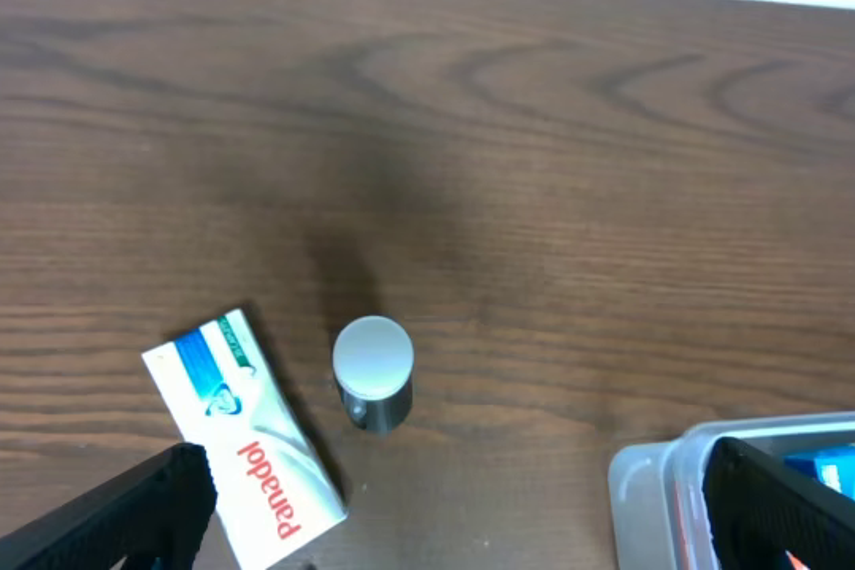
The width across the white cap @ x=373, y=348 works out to 2.8 cm.
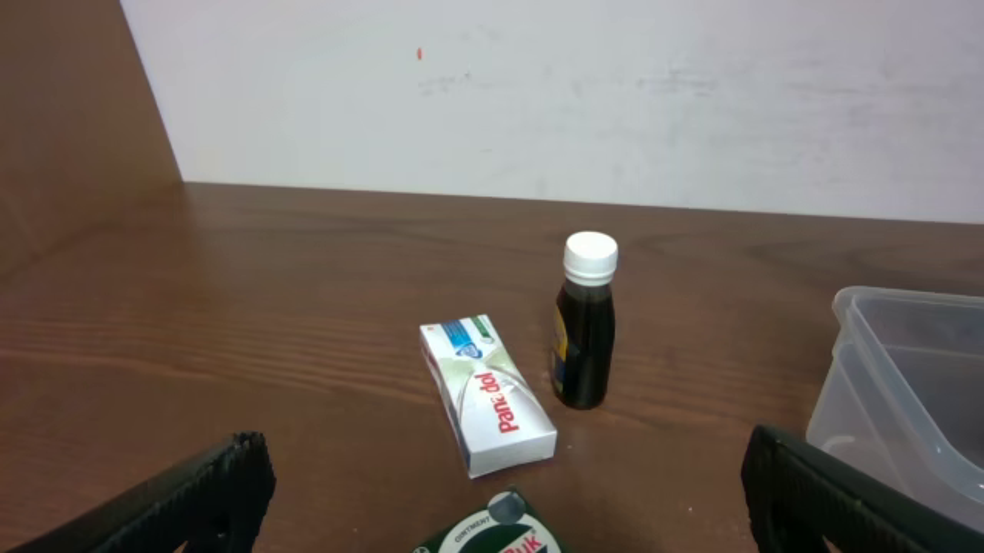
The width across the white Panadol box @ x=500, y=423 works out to 4.9 cm.
